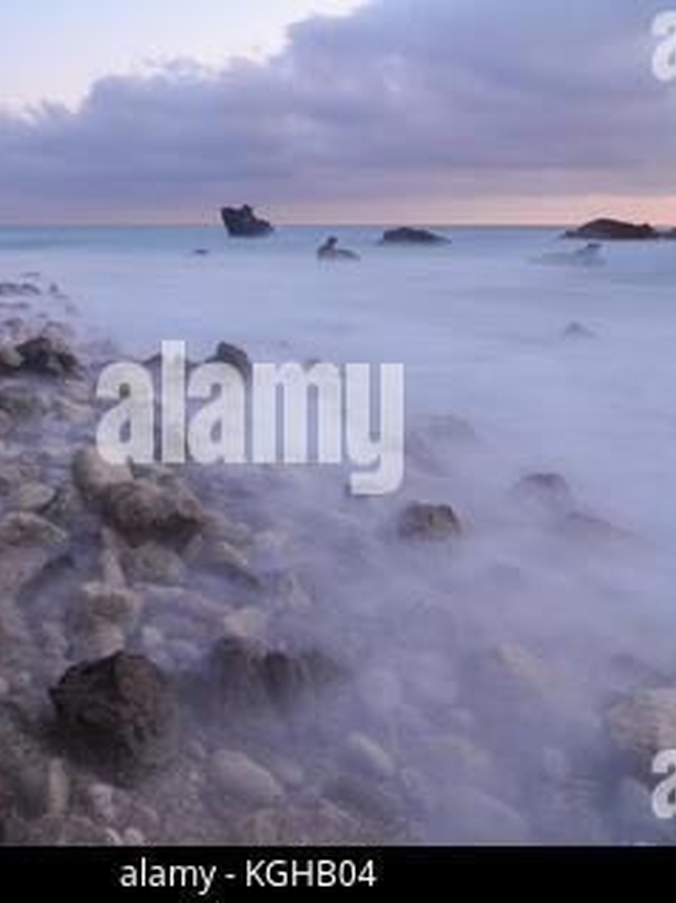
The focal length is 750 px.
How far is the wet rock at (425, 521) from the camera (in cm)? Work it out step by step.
Edge pixels: (396, 523), (462, 523)
True size: about 32.4 cm
Apparent size = 462 - 396 = 66 px
Depth = focal length * true size / apparent size = 750 * 32.4 / 66 = 368.2 cm
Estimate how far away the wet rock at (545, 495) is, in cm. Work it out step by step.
Edge pixels: (517, 480), (576, 506)
True size: about 36.4 cm
Apparent size = sqrt((576 - 517)^2 + (506 - 480)^2) = 64 px
Depth = focal length * true size / apparent size = 750 * 36.4 / 64 = 426.6 cm
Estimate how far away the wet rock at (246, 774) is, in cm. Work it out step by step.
Edge pixels: (209, 757), (282, 801)
True size: about 24.2 cm
Apparent size = sqrt((282 - 209)^2 + (801 - 757)^2) = 85 px
Depth = focal length * true size / apparent size = 750 * 24.2 / 85 = 213.5 cm
